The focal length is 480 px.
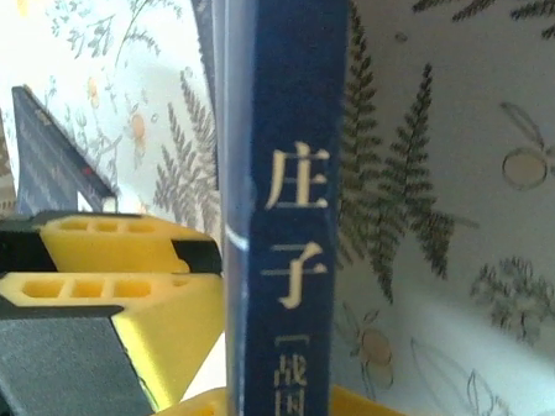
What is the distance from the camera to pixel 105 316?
4.56 inches

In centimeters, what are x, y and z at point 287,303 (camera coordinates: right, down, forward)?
(0.1, 1.0, 5.0)

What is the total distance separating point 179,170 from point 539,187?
147 millimetres

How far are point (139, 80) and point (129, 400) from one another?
14.8 centimetres

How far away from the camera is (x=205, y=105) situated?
0.599 feet

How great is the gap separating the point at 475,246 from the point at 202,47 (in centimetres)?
11.9

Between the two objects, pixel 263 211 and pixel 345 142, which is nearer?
pixel 263 211

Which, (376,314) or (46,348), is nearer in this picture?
(46,348)

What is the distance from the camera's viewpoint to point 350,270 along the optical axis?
14.2cm

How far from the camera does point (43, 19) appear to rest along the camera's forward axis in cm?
31.1

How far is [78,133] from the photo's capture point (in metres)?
0.303

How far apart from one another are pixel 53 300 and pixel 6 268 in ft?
0.179

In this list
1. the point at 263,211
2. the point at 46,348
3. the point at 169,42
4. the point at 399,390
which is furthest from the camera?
the point at 169,42

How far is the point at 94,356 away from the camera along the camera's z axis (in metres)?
0.118

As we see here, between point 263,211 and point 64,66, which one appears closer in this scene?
point 263,211

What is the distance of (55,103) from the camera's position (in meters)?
0.328

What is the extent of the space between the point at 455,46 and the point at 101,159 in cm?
22.5

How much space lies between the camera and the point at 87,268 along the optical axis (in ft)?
0.548

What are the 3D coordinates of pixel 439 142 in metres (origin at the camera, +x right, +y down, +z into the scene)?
(0.037, -0.015, 0.111)

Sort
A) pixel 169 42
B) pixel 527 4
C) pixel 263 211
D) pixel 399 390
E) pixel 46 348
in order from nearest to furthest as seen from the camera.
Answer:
pixel 263 211 < pixel 527 4 < pixel 46 348 < pixel 399 390 < pixel 169 42

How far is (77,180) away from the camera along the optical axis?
29.9 cm

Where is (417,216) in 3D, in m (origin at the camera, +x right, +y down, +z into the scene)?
(0.034, 0.002, 0.120)

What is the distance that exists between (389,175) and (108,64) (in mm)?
179
